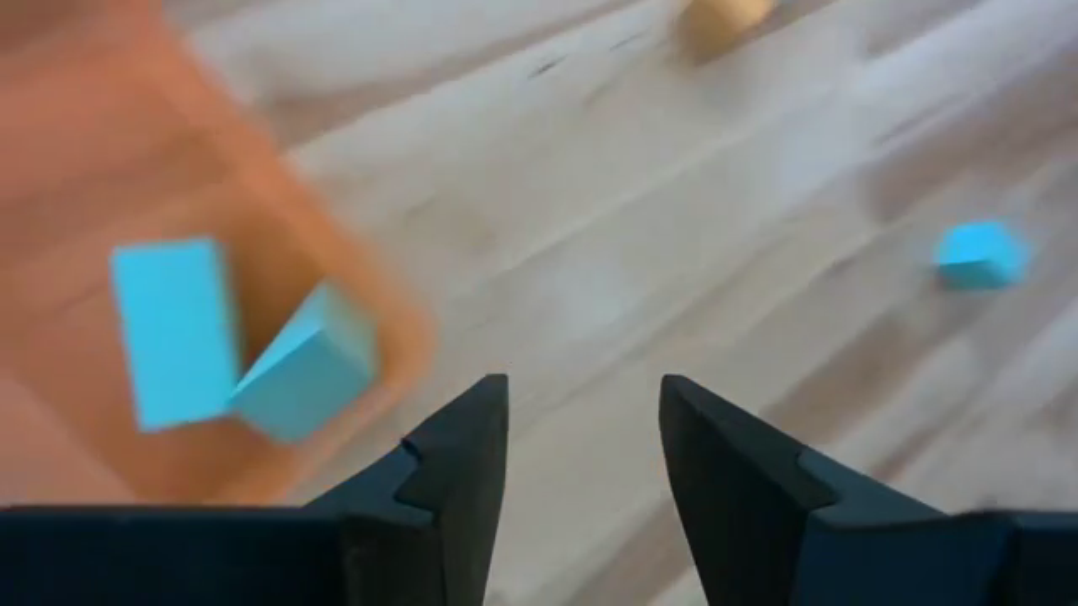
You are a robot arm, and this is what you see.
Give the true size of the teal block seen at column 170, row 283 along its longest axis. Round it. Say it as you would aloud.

Six centimetres.

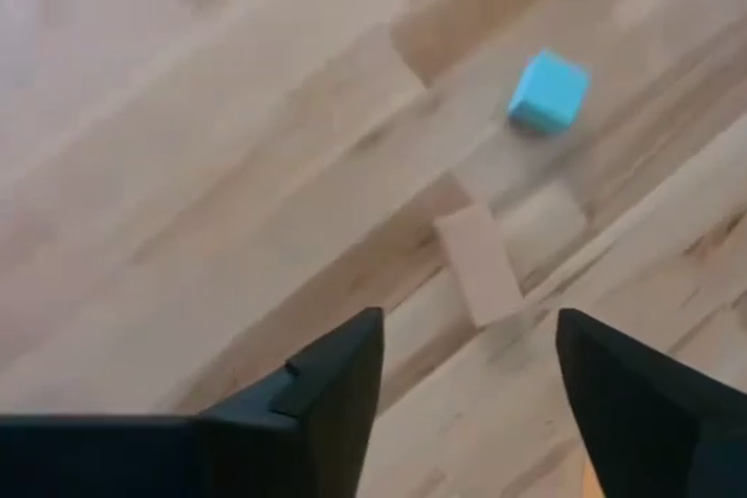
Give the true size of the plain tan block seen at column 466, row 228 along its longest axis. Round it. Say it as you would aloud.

Six centimetres.

